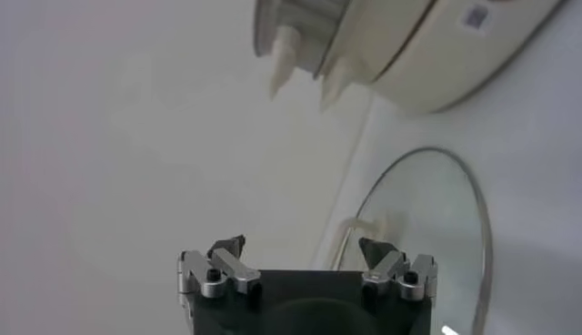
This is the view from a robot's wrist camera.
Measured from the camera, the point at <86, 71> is 23.0 inches away.
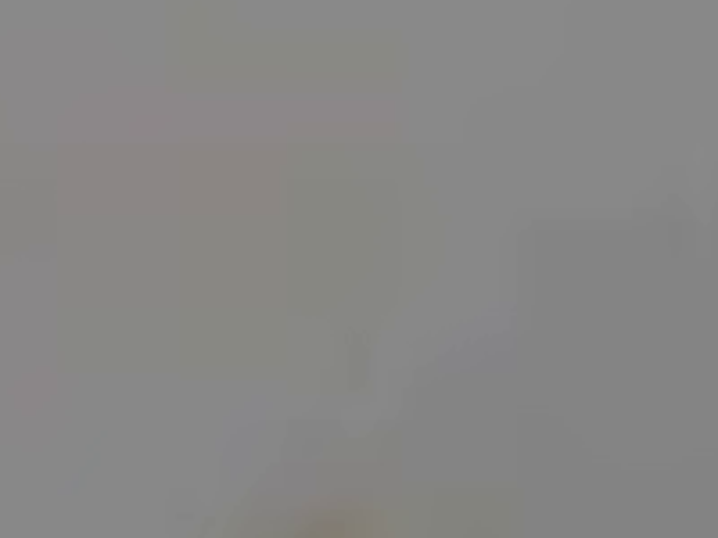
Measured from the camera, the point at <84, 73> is 28.1 inches away.
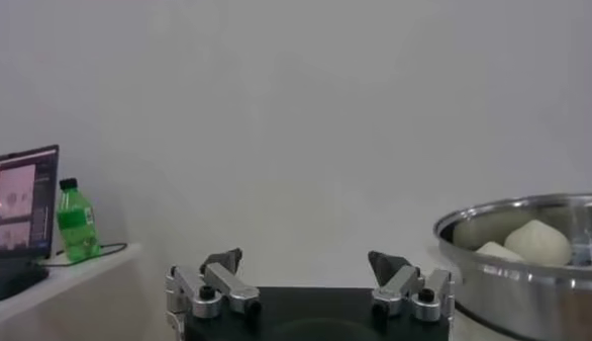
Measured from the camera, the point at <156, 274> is 34.5 inches away.
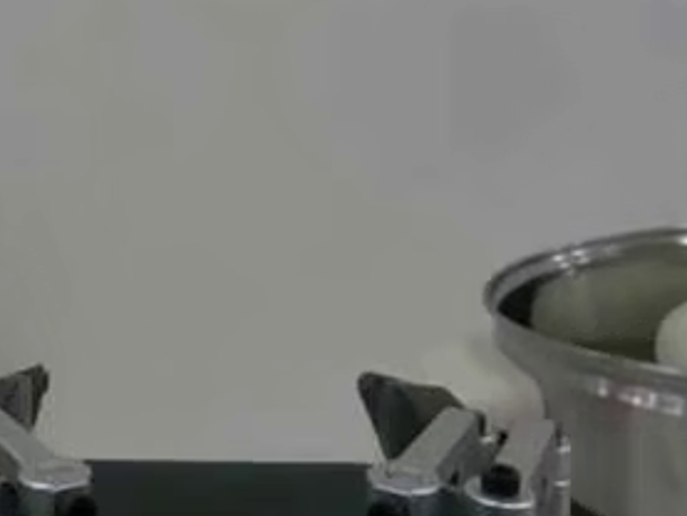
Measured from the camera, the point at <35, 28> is 27.5 inches away.
